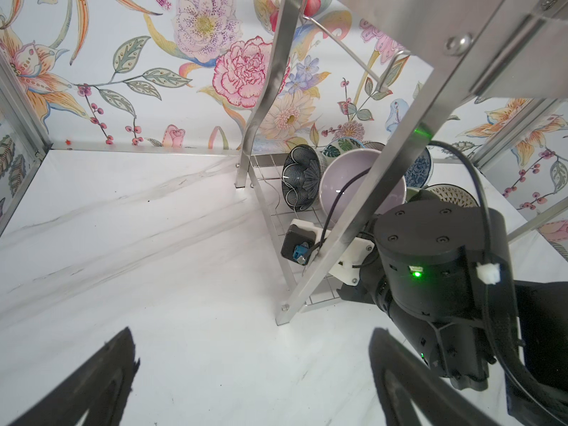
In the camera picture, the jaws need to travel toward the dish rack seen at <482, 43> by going up.
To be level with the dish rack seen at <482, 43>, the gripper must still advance 5.3 centimetres.
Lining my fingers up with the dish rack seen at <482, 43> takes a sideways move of 9.5 centimetres right.
